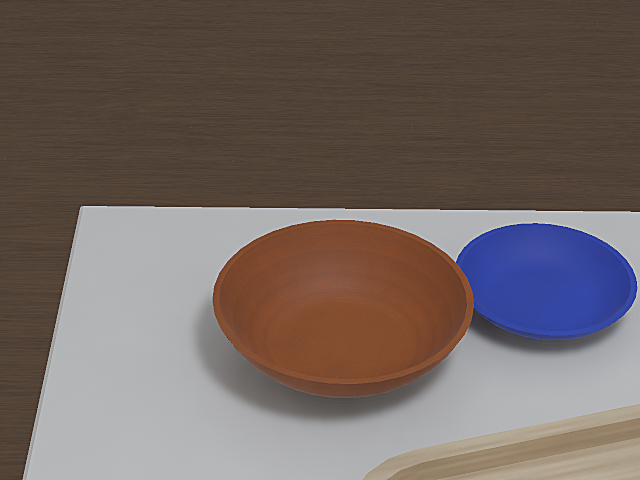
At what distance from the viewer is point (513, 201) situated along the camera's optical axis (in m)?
1.860

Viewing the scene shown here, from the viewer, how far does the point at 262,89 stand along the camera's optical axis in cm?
206.4

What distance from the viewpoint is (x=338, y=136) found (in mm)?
1972

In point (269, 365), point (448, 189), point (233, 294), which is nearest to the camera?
point (269, 365)

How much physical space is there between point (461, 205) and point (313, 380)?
125.5 centimetres

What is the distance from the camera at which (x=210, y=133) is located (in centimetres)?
197.3

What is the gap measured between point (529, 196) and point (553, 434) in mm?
1273

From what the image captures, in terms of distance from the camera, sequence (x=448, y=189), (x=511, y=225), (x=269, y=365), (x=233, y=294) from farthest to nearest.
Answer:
(x=448, y=189) → (x=511, y=225) → (x=233, y=294) → (x=269, y=365)

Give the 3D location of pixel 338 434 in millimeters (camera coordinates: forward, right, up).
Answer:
(633, 8, -81)

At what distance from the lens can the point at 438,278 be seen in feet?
2.234

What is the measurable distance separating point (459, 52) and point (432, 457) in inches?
62.90

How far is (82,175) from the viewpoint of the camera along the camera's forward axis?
1.891 metres

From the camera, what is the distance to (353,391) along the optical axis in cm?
61.8

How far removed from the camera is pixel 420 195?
186.8 cm

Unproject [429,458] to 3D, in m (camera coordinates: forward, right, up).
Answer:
(0.602, 0.043, -0.087)

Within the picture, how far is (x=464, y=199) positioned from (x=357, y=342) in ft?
3.945

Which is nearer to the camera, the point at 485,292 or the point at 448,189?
the point at 485,292

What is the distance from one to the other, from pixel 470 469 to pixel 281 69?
153.6 centimetres

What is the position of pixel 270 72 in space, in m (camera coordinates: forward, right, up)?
(2.100, -0.069, 0.232)

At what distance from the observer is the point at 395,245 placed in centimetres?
69.6

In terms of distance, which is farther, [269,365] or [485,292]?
[485,292]

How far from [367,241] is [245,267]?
0.060 meters

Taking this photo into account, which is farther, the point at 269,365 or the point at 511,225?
the point at 511,225
